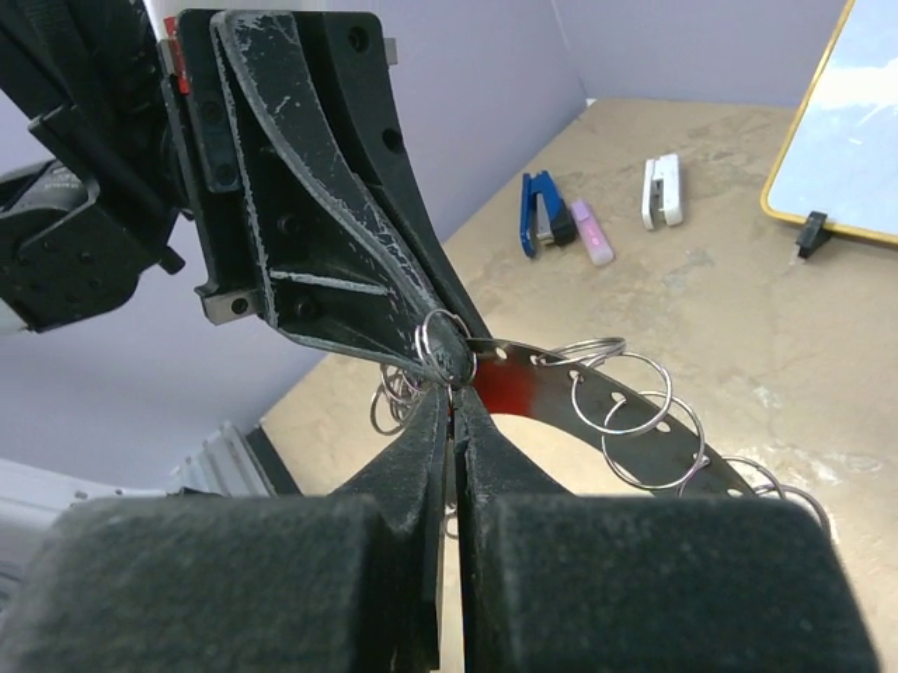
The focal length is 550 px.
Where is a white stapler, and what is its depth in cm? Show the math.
Pixel: (662, 209)
Edge pixels: (643, 193), (680, 190)
Span in the image = sqrt((680 - 643)**2 + (193 - 190)**2) = 37 px
Actual span ~ 3.8 cm
Distance = focal length * actual span / span in the image = 550 * 3.8 / 37 = 56.5 cm
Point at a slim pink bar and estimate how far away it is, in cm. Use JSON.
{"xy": [599, 251], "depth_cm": 61.2}
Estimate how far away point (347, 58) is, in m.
0.170
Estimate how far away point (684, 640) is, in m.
0.030
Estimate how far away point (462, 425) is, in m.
0.114
